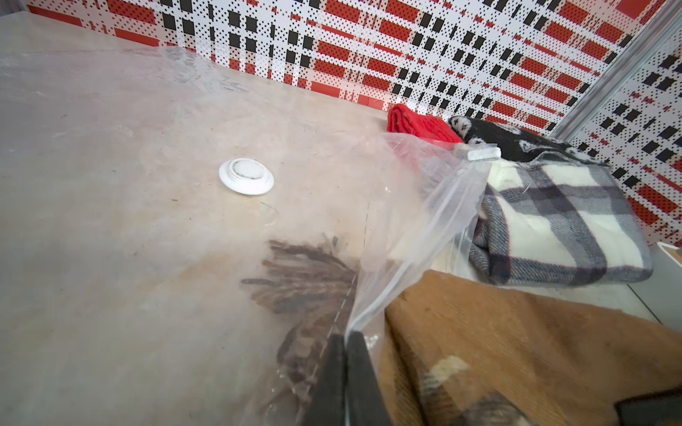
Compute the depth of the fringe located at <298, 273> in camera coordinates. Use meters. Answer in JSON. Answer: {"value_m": 0.21}
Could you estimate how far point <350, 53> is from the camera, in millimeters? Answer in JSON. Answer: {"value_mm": 522}
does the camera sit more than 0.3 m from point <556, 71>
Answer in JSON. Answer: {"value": true}
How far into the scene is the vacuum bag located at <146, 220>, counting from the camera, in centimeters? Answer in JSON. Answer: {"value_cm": 20}
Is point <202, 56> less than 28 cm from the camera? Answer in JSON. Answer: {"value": false}
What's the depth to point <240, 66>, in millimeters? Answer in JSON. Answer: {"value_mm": 503}
